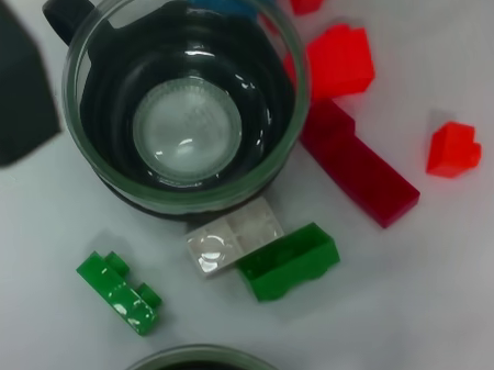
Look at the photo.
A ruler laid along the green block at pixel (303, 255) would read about 3.2 centimetres.
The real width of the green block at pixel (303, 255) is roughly 1.9 centimetres.
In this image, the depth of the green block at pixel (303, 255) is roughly 22.3 centimetres.
